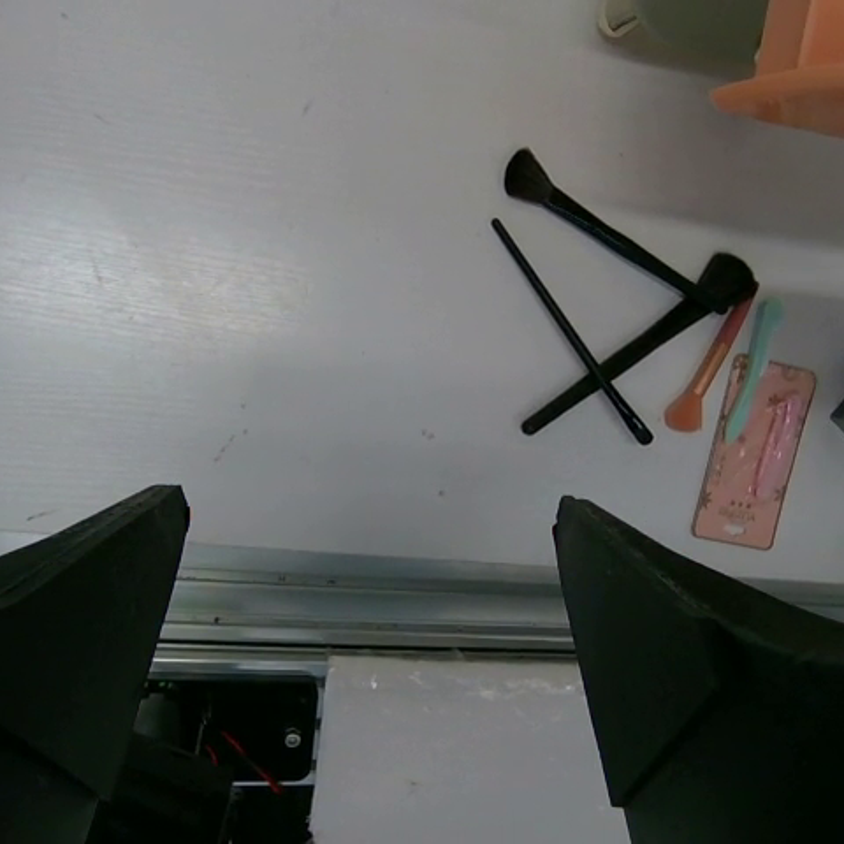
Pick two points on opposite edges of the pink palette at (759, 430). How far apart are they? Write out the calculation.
Real span ≈ 13.4 cm
Opposite edges: (732, 542), (777, 363)
Span in pixels = √((777 - 732)² + (542 - 363)²) = 185 px
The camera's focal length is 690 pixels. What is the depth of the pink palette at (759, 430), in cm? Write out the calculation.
Distance = focal length · real span / span in pixels = 690 · 13.4 / 185 = 50.0 cm
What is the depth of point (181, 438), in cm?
42.5
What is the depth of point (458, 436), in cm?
45.6
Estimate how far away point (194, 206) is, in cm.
40.8
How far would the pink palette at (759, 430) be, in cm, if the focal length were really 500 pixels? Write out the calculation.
Distance = focal length · real span / span in pixels = 500 · 13.4 / 185 = 36.2 cm
